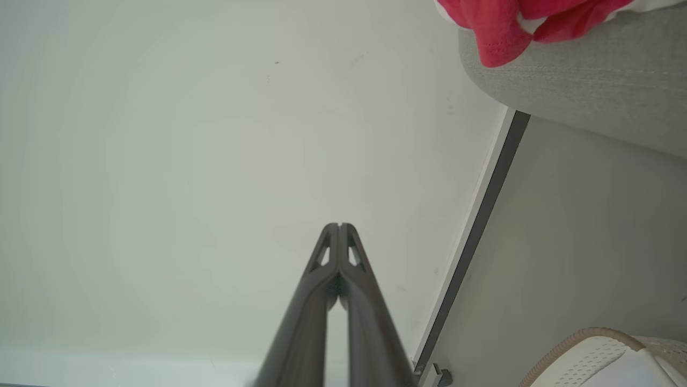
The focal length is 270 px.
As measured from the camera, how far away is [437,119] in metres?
0.608

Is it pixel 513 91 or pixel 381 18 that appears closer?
pixel 513 91

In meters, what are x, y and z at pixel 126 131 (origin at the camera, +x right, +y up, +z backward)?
(-0.479, 0.189, -0.572)

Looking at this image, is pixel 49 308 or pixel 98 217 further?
pixel 49 308

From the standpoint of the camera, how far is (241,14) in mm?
487

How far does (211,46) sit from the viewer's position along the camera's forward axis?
50.9cm

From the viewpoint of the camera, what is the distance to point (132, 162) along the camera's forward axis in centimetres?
60.7

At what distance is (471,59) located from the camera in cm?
31.3

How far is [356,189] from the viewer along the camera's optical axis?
68.1 cm

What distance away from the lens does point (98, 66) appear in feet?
1.663

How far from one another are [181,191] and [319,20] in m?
0.504

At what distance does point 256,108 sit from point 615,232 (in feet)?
2.371

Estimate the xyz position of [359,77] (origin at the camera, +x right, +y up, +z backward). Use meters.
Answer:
(0.041, 0.295, -0.555)

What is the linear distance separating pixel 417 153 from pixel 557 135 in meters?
0.297

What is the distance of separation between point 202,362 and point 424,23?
126.3 centimetres

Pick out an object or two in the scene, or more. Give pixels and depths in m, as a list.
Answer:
- clothing (497, 32): 0.148 m
- seat (590, 80): 0.172 m

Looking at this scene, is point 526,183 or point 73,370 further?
point 73,370

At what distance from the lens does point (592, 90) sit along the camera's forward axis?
177 mm
